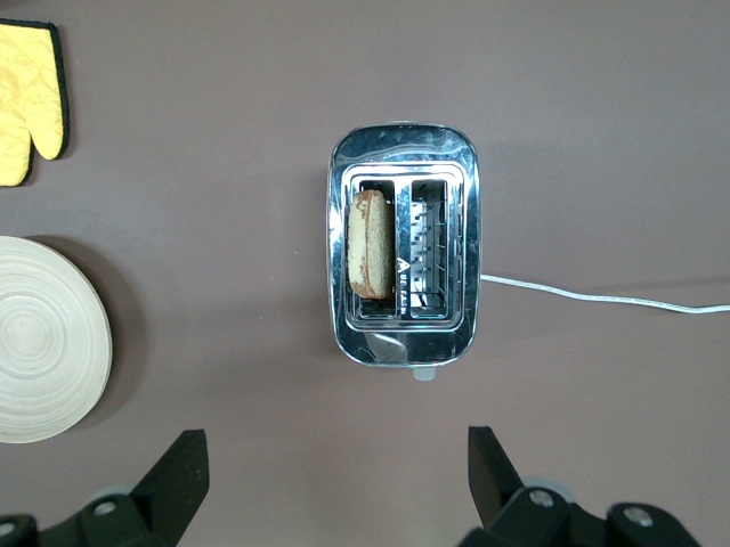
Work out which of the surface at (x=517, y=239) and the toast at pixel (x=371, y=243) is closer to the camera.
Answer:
the toast at pixel (x=371, y=243)
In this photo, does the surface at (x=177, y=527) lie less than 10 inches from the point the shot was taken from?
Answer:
yes
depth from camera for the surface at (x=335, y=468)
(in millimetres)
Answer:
approx. 669 millimetres
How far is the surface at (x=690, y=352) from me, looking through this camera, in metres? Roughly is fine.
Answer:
approx. 0.62 metres
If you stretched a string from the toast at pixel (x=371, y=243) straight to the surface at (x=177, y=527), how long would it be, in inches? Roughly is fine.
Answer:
approx. 12 inches
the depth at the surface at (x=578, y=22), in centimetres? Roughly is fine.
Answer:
approx. 58 centimetres
